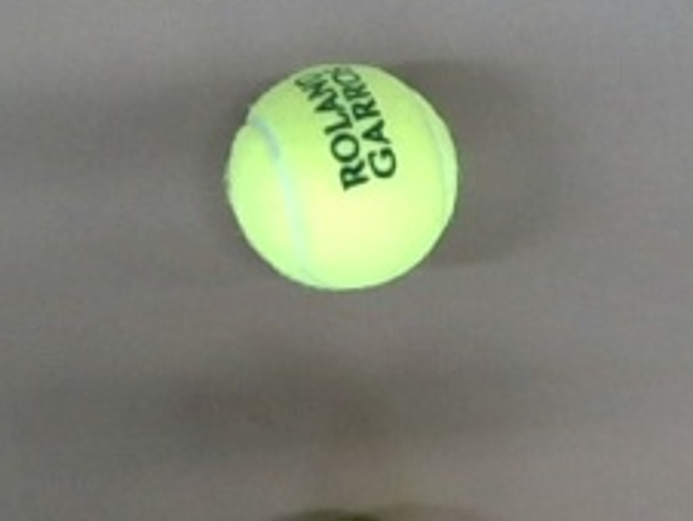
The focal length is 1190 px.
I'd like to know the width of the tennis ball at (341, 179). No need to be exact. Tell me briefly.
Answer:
It's about 7cm across.
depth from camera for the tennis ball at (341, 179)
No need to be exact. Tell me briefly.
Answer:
Close to 33cm.
